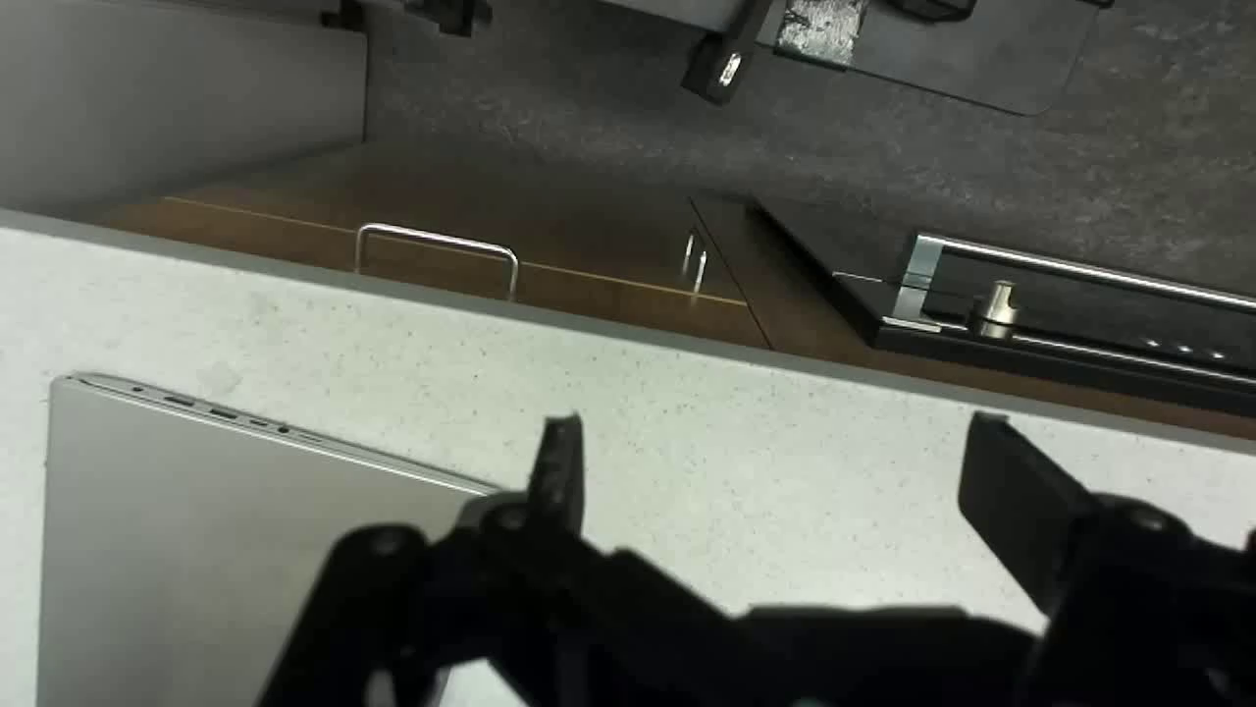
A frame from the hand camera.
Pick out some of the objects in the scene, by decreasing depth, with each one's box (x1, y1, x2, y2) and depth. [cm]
brown wooden cabinet: [93, 146, 766, 348], 74.7 cm
gray panel: [0, 0, 366, 214], 71.6 cm
silver laptop: [38, 375, 497, 707], 41.1 cm

